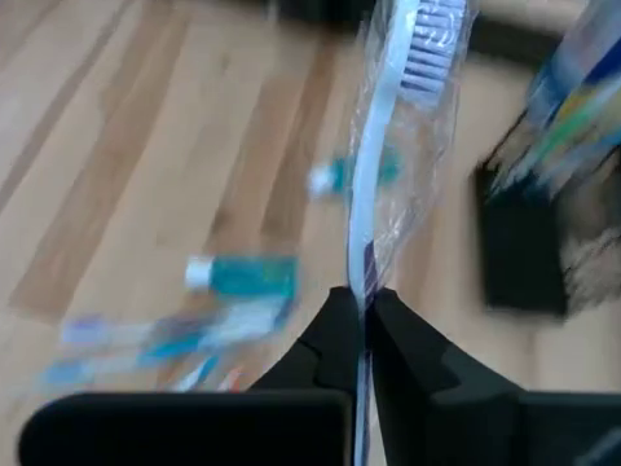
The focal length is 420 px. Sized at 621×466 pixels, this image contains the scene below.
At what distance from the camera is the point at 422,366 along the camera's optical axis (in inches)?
2.54

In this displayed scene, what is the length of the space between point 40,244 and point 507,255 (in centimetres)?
41.2

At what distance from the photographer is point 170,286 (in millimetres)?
358

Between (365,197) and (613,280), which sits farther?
(613,280)

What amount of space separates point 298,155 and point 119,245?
18.6cm

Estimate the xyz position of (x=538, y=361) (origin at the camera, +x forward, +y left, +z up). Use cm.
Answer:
(35.8, -20.0, -11.2)

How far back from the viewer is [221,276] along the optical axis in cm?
35.7

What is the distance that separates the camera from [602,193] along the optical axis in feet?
1.110

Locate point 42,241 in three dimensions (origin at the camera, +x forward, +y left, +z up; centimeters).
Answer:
(36.4, 23.0, -0.7)

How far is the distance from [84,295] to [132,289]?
38mm

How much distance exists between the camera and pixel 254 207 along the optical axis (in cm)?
39.6

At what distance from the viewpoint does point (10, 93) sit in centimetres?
42.4

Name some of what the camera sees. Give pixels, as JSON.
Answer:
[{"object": "wrapped toothbrush", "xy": [390, 130]}]

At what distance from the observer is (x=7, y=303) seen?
0.340 metres

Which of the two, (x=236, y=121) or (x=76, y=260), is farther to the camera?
(x=236, y=121)

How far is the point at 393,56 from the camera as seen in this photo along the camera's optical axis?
0.351ft

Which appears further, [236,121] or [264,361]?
[236,121]

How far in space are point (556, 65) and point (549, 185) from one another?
0.131m
